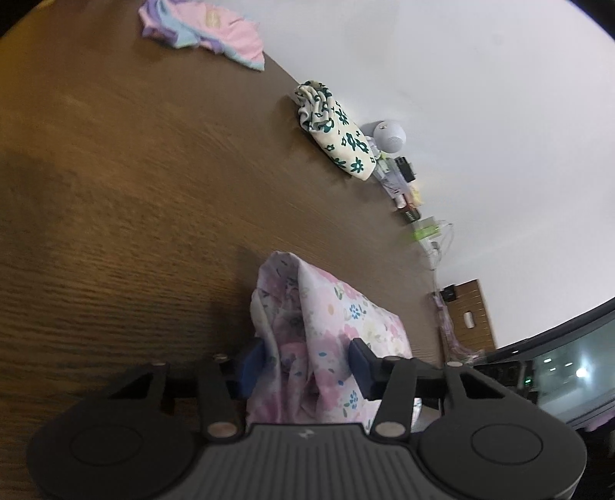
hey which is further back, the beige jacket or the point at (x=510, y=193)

beige jacket not visible

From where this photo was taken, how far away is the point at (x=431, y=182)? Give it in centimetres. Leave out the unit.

88.5

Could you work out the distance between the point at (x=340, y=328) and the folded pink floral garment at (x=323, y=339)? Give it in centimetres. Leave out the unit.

1.6

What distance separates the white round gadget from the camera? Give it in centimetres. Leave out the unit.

60.8

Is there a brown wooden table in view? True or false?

true

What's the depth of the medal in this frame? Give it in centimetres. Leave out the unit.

not in frame

